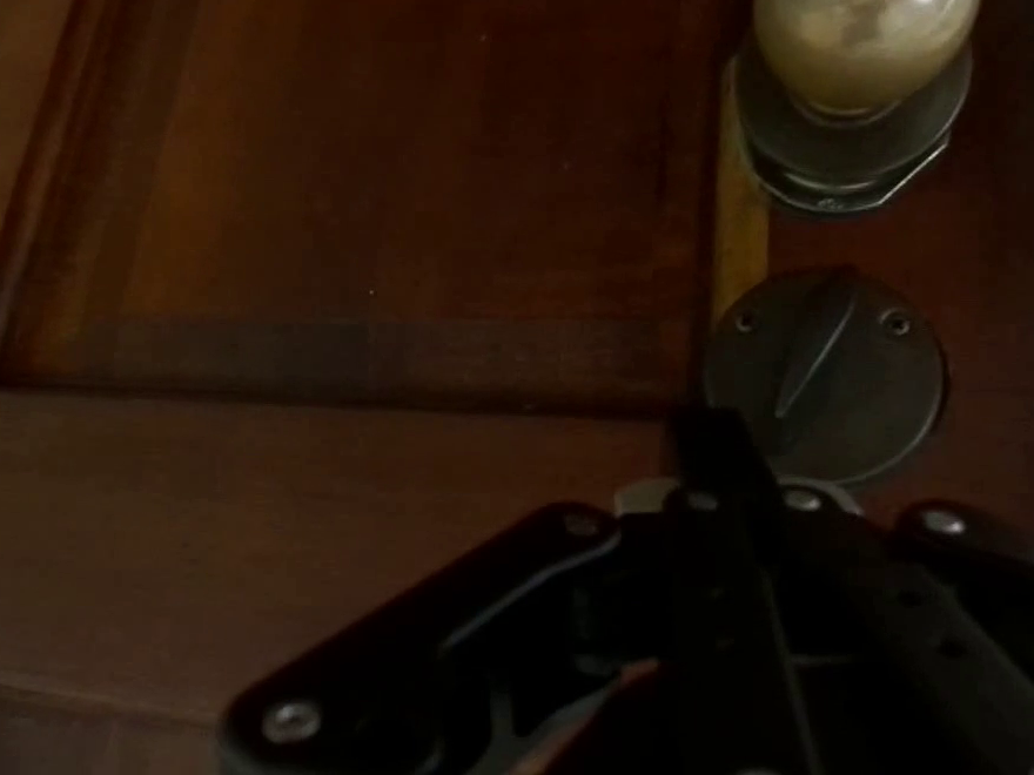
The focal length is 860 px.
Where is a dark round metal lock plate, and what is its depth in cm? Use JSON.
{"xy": [825, 356], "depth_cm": 23.1}
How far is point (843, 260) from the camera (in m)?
0.25
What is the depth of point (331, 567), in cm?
26.4
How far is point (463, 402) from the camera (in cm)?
28.5
